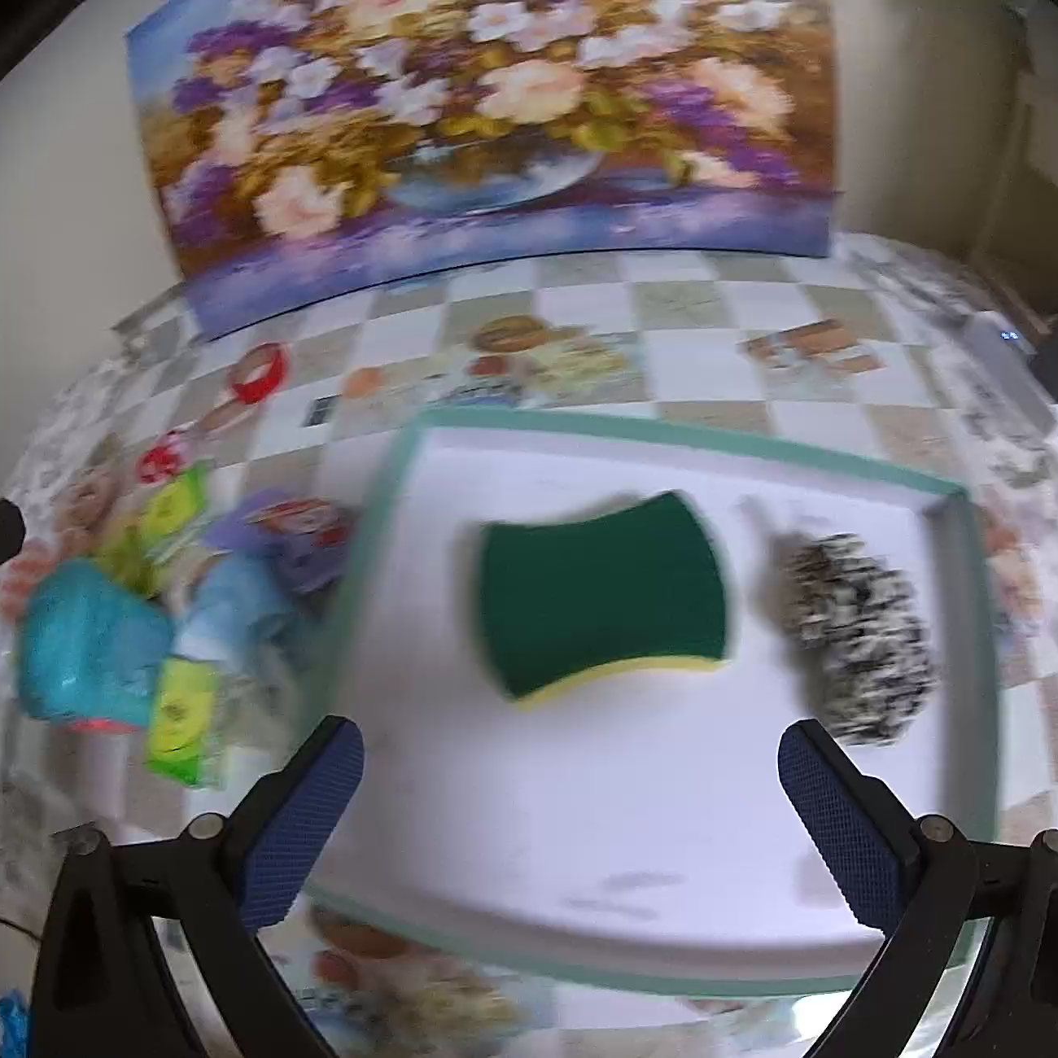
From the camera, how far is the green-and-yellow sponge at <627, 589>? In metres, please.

About 0.187 metres.

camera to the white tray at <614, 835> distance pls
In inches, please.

I'd estimate 6.9 inches.

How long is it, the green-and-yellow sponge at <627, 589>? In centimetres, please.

Estimated 9.3 centimetres.

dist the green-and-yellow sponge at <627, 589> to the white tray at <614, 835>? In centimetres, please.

~9.7 centimetres

